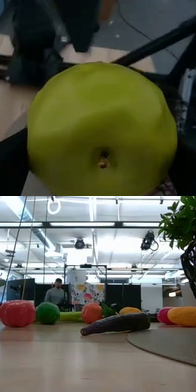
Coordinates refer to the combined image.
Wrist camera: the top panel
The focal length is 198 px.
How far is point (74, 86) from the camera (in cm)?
8.4
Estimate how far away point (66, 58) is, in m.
0.581
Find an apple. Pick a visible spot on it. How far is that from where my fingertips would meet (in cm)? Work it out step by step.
Where the fingertips would meet: at (100, 139), depth ≈ 11.0 cm
Apple: at (102, 131), depth ≈ 7.6 cm
Ahead = object depth - fingertip depth = 7.6 - 11.0 = -3.4 cm
Right of the fingertips ≈ -0.2 cm
Down from the fingertips ≈ -0.9 cm
Total distance = √(ahead² + right² + down²) = √((-3.4)² + (-0.2)² + (-0.9)²) = 3.5 cm
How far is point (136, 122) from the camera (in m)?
0.075
